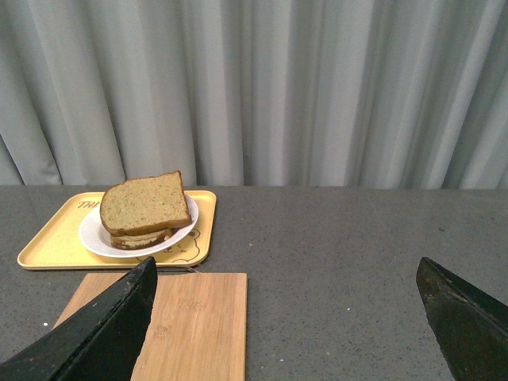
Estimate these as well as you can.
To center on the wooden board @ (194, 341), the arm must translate left.
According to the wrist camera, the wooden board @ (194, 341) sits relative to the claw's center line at 26.4 centimeters down.
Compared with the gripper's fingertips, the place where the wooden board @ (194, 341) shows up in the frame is lower.
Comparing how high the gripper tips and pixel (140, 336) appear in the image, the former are higher.
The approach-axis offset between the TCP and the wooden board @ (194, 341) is 15.6 centimeters.
